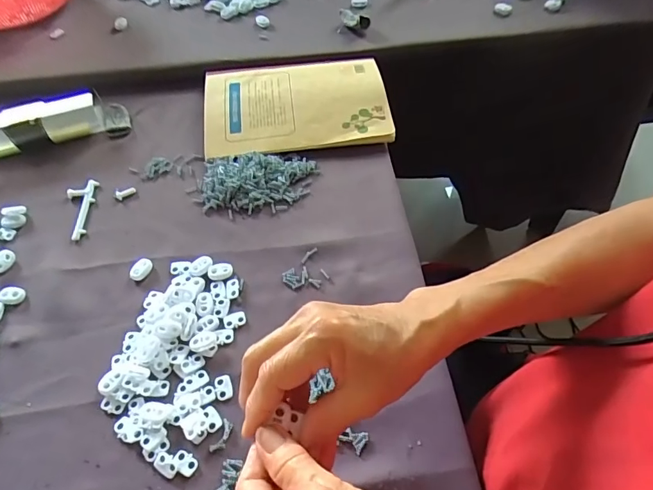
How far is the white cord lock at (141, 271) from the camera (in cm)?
41.7
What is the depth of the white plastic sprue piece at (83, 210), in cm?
46.3
